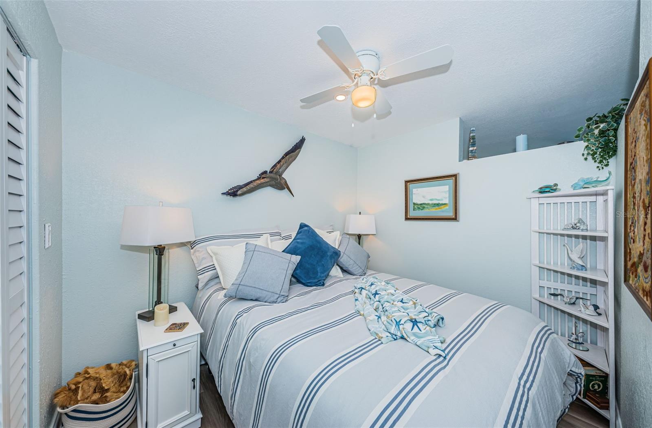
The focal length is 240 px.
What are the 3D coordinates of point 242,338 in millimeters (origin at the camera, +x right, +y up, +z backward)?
(-485, -726, -1395)

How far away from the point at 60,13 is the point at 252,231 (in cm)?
186

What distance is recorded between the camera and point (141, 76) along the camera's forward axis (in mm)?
1926

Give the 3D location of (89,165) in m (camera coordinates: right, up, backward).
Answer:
(-1.68, 0.35, -1.71)

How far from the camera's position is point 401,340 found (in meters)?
1.22

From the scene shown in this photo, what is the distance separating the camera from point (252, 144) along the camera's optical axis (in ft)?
8.48

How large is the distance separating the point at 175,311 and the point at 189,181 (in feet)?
3.62

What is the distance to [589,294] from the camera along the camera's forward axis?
1.98 metres

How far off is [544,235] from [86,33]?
3750 millimetres

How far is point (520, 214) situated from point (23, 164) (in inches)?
135

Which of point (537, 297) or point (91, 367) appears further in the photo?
point (537, 297)

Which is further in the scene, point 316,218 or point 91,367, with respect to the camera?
point 316,218

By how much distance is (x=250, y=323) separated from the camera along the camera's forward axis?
1.44 m

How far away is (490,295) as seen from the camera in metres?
2.46

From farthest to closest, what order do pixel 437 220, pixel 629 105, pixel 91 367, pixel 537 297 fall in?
pixel 437 220, pixel 537 297, pixel 91 367, pixel 629 105

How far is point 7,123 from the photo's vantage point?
0.92 m

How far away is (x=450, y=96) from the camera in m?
2.16

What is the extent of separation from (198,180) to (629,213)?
2912mm

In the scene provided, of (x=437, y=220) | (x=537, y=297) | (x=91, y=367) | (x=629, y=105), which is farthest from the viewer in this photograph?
(x=437, y=220)

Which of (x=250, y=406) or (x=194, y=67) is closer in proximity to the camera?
(x=250, y=406)

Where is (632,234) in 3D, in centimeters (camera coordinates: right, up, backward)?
(142, -10, -111)

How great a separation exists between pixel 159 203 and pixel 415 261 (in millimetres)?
2758

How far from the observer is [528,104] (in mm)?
2281
